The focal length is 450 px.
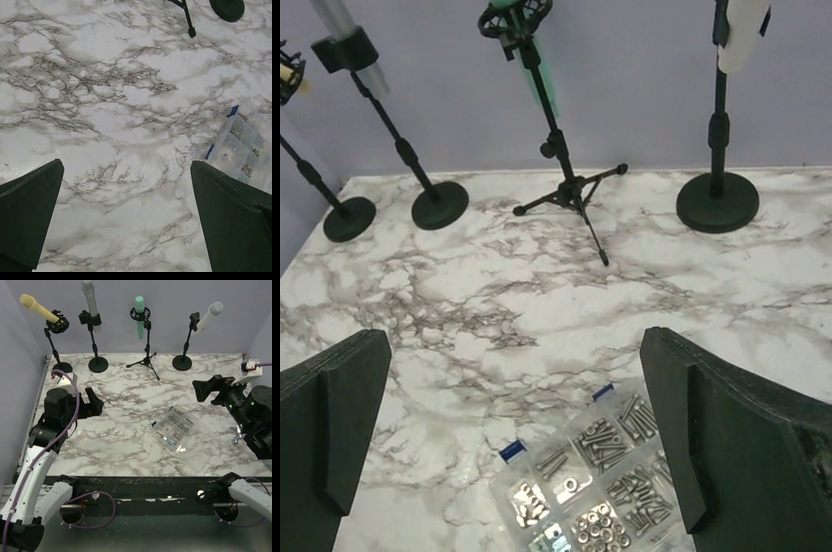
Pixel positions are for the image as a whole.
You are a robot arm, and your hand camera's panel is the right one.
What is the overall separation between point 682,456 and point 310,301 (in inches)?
31.42

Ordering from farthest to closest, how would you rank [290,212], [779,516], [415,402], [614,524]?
[290,212] → [415,402] → [614,524] → [779,516]

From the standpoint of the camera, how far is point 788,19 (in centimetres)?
52.2

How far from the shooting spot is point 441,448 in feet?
1.79

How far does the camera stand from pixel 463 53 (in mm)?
666

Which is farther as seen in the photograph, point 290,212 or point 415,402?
point 290,212

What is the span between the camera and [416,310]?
0.69 m

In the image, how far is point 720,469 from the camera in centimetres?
9.1

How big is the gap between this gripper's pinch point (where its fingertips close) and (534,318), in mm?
476

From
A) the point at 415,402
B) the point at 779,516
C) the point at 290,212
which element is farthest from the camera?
the point at 290,212

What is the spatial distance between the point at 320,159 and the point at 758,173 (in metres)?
0.86

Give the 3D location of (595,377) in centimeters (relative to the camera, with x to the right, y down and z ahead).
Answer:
(4.8, 12.4, 55.1)

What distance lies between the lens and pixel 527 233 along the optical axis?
2.371 ft

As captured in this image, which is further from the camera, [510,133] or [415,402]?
[510,133]

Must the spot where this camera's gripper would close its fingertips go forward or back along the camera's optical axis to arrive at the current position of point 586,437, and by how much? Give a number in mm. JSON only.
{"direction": "forward", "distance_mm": 356}

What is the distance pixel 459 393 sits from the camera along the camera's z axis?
1.916ft

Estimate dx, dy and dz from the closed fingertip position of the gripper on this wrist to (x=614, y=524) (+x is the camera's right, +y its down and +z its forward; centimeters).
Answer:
(7.1, 22.7, 30.0)

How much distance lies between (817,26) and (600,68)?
0.846ft

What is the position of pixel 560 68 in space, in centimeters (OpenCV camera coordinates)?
(0.5, -29.7, 64.6)

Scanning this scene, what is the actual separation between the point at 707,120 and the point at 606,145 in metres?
0.16

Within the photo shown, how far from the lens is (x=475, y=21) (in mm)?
618

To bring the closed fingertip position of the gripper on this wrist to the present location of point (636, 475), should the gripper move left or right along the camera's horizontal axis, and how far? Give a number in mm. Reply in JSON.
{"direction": "right", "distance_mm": 97}

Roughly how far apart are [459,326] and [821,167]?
563 millimetres

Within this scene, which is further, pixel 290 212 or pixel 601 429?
pixel 290 212

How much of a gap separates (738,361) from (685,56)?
0.39 meters

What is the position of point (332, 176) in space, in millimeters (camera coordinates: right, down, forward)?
(-499, -222, 978)

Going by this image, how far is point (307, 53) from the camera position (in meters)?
0.73
